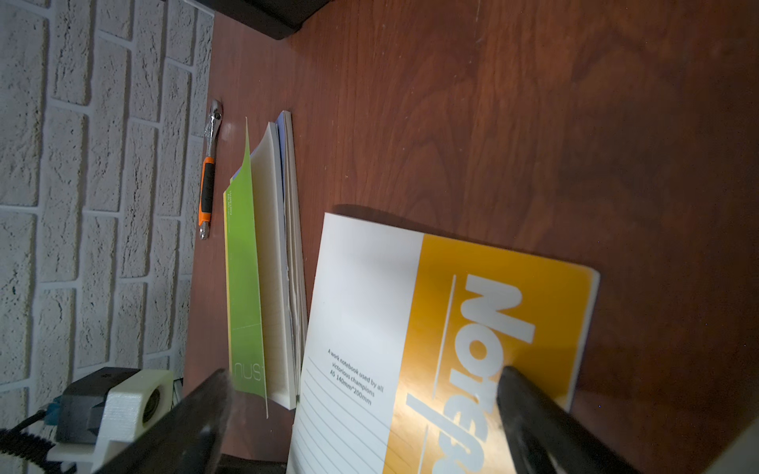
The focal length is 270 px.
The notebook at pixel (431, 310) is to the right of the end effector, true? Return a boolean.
true
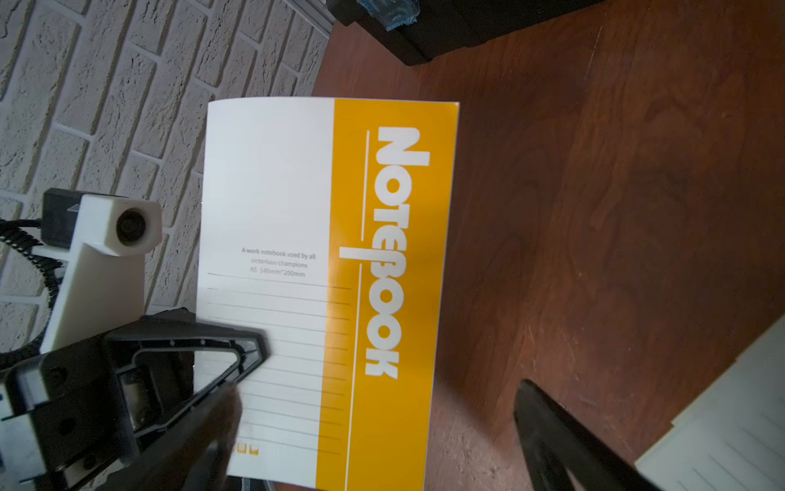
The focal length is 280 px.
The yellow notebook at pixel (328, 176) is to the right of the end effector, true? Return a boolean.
false
